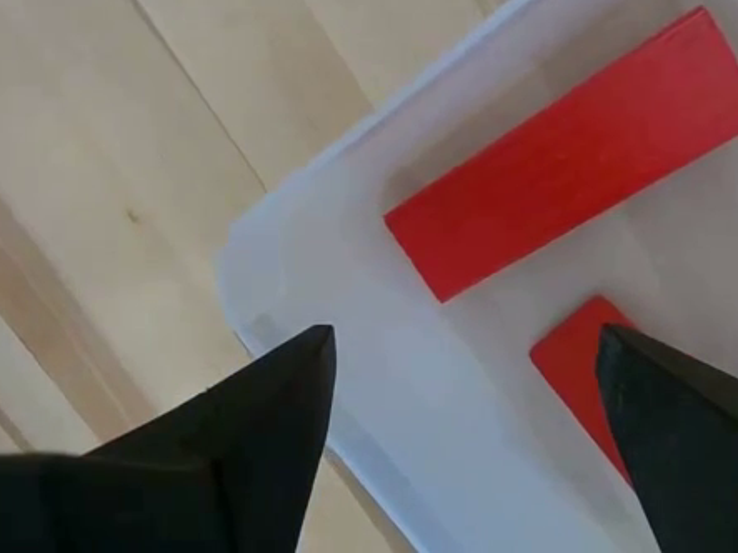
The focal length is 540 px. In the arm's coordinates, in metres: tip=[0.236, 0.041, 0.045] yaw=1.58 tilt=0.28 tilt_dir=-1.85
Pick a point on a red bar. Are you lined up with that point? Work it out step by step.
Red bar: at (578, 154)
Where the gripper would land: (501, 269)
Gap right in the image ≈ 0.019 m
Gap up in the image ≈ 0.036 m
Image right, in the arm's axes = (cos(yaw), sin(yaw)) = (cos(1.58), sin(1.58)) = (-0.009, 1.000)
Image up, in the arm's axes = (-sin(yaw), cos(yaw)) = (-1.000, -0.009)
Move = gap right × image right + gap up × image up = 0.019 × (-0.009, 1.000) + 0.036 × (-1.000, -0.009) = (-0.036, 0.019) m
Target = tip + move = (0.236, 0.041) + (-0.036, 0.019) = (0.200, 0.060) m
Length of the move = √((-0.036)² + 0.019²) = 0.041 m
Lined up (within 0.02 m)? 0.041 ≥ 0.02, so no
